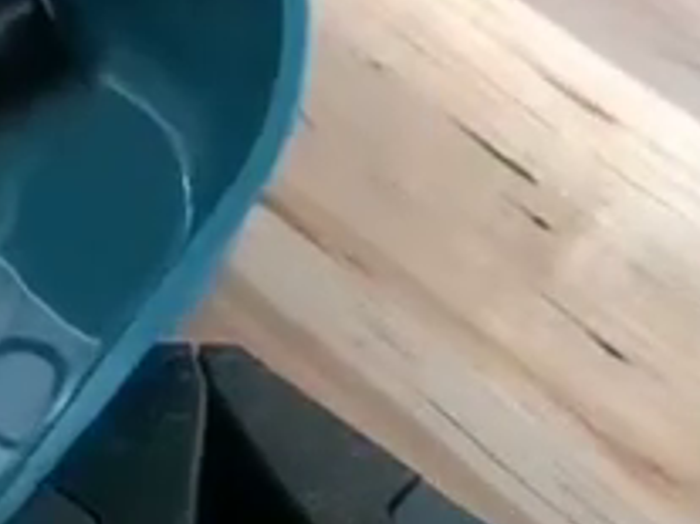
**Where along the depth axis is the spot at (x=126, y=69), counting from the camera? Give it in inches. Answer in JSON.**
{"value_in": 5.8}

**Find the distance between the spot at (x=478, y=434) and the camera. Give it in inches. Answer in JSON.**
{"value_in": 6.2}

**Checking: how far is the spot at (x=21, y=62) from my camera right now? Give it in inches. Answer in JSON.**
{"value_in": 5.5}

